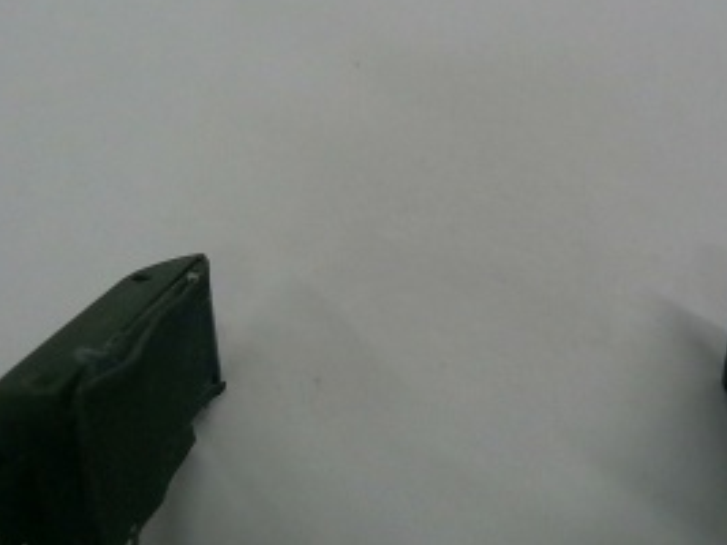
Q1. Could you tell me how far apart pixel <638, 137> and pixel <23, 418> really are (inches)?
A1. 4.7 inches

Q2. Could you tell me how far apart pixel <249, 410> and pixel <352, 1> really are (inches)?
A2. 3.9 inches

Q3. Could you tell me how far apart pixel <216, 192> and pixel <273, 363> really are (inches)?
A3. 1.5 inches

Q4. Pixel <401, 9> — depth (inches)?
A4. 5.6 inches

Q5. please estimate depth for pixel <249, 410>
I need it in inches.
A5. 4.1 inches

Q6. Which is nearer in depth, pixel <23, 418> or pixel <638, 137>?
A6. pixel <23, 418>

